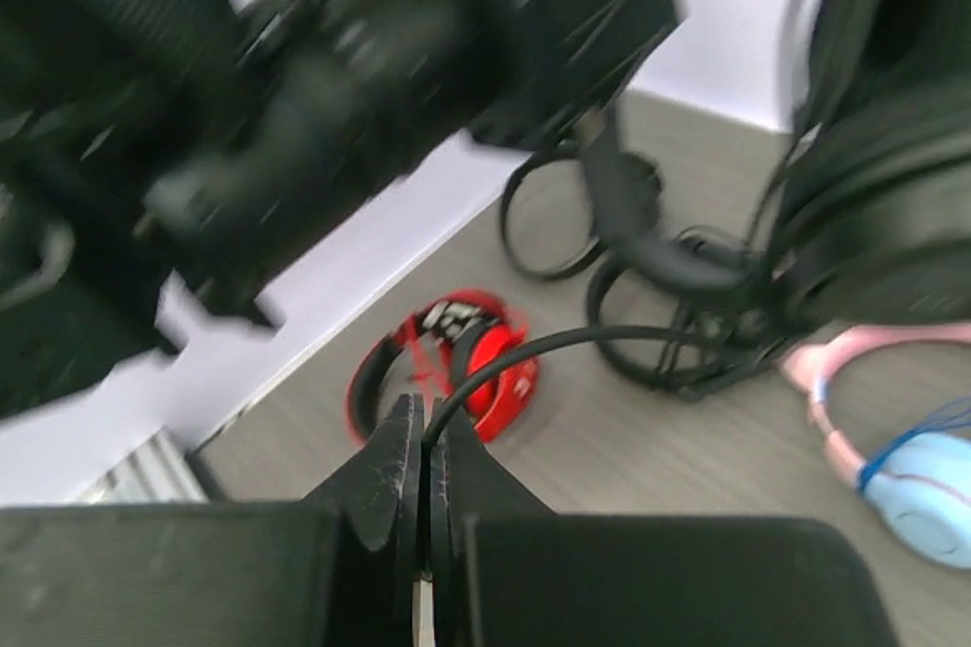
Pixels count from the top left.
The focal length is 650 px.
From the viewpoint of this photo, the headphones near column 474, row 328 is 23 inches away.
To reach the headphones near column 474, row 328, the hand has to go right.
